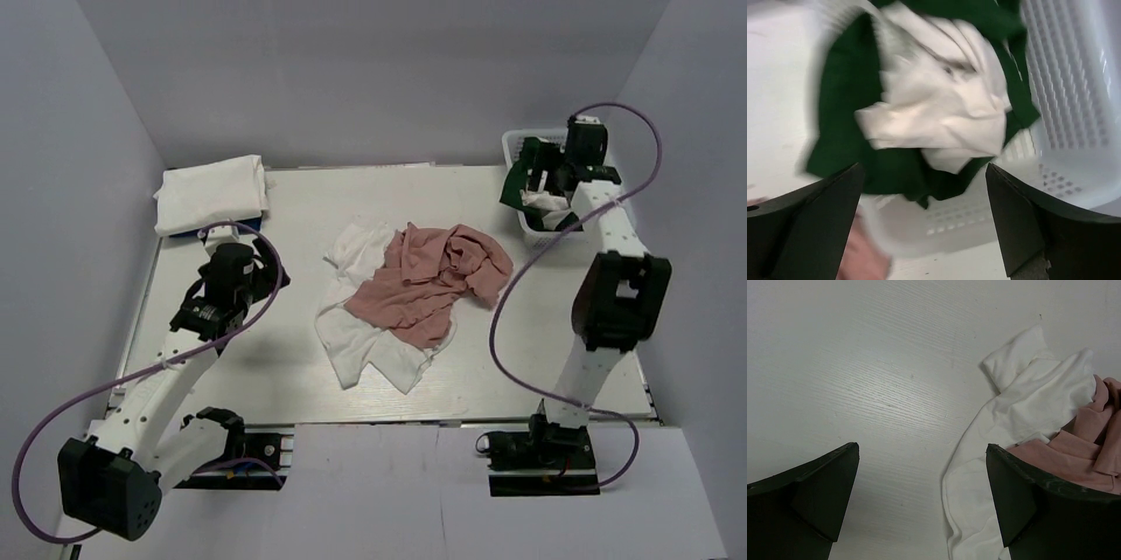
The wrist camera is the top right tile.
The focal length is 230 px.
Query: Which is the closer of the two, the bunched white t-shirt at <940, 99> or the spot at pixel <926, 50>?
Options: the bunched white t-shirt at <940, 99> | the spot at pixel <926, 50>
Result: the bunched white t-shirt at <940, 99>
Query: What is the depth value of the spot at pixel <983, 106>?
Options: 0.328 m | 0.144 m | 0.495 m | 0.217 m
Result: 0.217 m
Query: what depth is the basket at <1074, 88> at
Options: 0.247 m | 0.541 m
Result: 0.247 m
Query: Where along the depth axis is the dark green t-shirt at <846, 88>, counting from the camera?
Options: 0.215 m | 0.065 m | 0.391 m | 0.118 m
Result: 0.215 m
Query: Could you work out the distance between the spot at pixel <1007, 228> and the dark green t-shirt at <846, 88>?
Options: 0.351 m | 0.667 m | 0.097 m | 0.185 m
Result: 0.185 m
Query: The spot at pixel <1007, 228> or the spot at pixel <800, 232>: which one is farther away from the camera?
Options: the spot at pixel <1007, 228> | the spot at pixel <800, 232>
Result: the spot at pixel <1007, 228>
